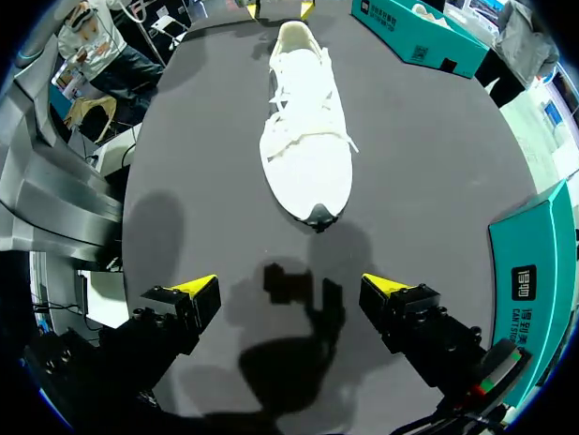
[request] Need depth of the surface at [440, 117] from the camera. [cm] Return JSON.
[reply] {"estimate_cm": 26.0}
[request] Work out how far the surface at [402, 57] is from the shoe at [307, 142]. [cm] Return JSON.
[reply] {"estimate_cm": 40.7}
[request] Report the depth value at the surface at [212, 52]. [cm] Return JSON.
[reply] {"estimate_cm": 36.0}
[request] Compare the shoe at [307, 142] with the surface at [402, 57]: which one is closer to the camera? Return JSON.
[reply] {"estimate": "shoe at [307, 142]"}
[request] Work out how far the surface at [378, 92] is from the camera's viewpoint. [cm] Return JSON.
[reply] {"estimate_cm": 28.0}
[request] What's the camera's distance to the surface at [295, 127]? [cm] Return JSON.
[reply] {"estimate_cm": 19.3}
